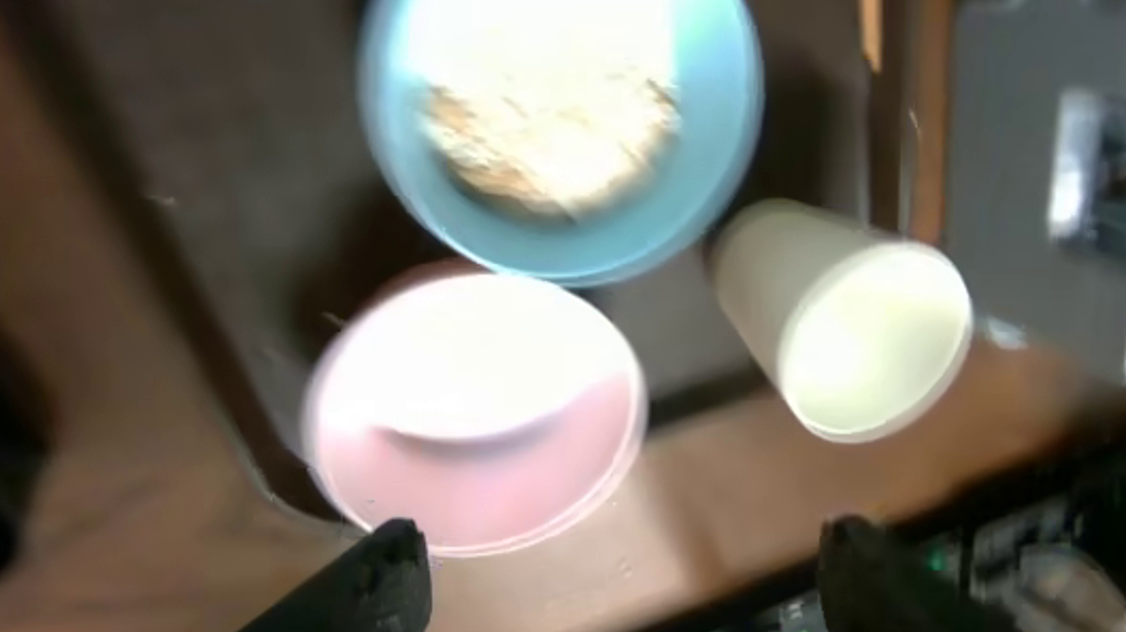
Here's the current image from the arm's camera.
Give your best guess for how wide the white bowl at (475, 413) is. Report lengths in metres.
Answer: Approx. 0.120m
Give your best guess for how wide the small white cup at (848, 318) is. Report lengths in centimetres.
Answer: Approx. 7.0cm
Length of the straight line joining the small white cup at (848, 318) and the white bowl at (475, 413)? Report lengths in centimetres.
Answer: Approx. 15.9cm
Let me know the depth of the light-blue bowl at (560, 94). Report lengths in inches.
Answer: Approx. 9.5in
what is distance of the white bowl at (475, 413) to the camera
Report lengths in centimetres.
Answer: Approx. 29.8cm
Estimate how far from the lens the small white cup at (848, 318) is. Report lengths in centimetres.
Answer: Approx. 27.3cm
